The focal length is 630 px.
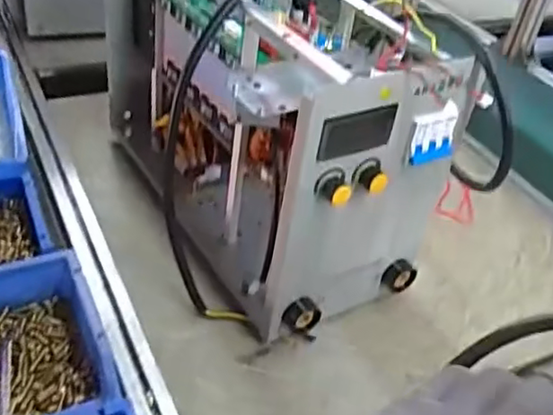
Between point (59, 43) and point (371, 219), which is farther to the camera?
point (59, 43)

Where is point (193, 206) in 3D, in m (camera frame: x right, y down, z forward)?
(-0.108, -0.002, 0.819)

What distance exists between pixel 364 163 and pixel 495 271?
1.134 ft

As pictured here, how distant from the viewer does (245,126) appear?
67.3 centimetres

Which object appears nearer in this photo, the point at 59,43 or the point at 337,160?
the point at 337,160

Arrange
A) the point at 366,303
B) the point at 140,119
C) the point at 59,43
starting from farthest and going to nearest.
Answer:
1. the point at 59,43
2. the point at 140,119
3. the point at 366,303

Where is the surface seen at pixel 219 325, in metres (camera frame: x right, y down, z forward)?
(-0.064, 0.132, 0.699)

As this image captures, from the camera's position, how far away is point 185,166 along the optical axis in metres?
0.838

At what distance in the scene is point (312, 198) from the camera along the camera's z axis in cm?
55.8

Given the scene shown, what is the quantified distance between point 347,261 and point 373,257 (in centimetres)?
3.8

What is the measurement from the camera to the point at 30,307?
2.009 ft

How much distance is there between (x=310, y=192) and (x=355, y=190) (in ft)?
0.181

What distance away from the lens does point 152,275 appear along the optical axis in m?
0.732

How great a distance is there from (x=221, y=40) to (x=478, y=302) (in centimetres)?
43.6

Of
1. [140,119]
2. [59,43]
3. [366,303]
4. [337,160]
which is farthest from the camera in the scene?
[59,43]

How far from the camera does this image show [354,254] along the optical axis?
2.173ft

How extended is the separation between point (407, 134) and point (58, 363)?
1.253 feet

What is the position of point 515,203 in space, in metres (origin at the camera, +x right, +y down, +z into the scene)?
(0.355, -0.006, 0.943)

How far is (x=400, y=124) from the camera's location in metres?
0.562

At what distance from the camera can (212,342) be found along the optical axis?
0.678 meters

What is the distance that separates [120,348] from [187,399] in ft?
0.321

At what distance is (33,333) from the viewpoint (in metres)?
0.591
